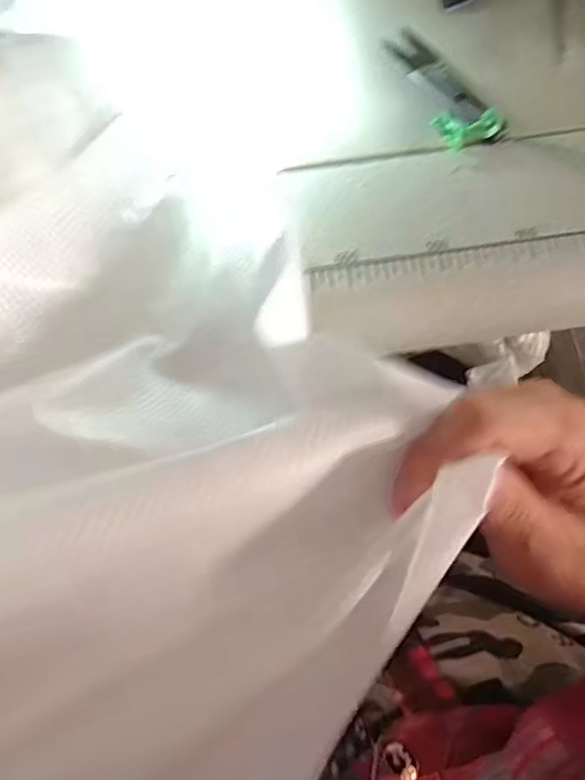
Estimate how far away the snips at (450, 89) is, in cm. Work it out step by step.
Edge pixels: (384, 40), (488, 143)
Actual span ≈ 8.5 cm
Span in the image = √((488 − 384)² + (143 − 40)²) = 146 px
Focal length ≈ 580 px
Distance = focal length × actual span ÷ span in the image = 580 × 8.5 ÷ 146 = 33.8 cm
